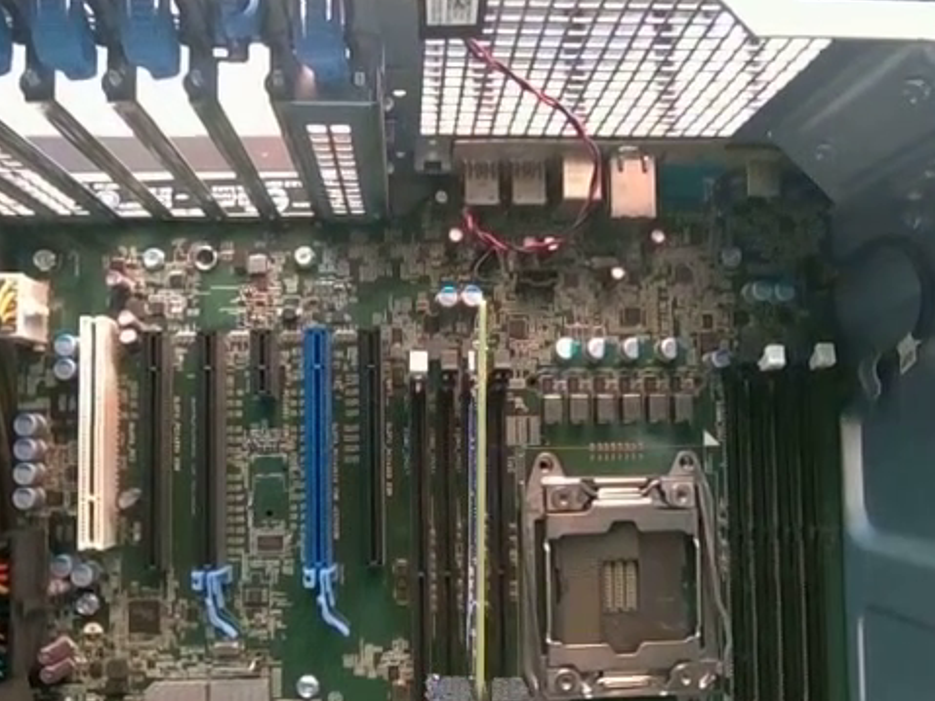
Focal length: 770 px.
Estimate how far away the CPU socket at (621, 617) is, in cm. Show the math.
Real size: about 8.4 cm
Edge pixels: (620, 478), (623, 696)
Apparent size = sqrt((623 - 620)^2 + (696 - 478)^2) = 218 px
Distance from the camera = focal length * real size / apparent size = 770 * 8.4 / 218 = 29.7 cm
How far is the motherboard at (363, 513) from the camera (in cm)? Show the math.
Real size: about 31.0 cm
Edge pixels: (48, 527), (836, 493)
Apparent size = sqrt((836 - 48)^2 + (527 - 493)^2) = 789 px
Distance from the camera = focal length * real size / apparent size = 770 * 31.0 / 789 = 30.3 cm
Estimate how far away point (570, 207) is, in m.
0.29
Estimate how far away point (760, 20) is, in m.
0.17
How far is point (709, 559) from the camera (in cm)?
30.2
